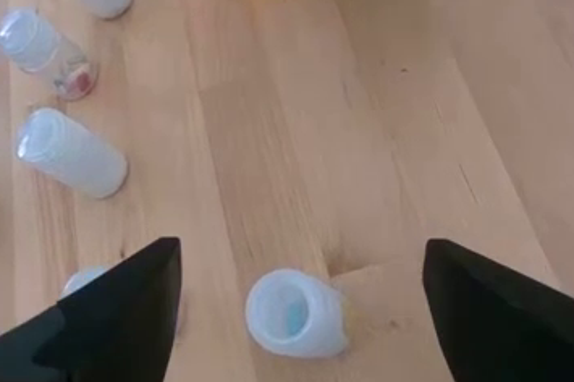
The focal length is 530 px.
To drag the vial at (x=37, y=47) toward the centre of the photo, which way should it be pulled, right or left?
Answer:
right
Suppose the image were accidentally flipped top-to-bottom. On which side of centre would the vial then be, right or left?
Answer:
left
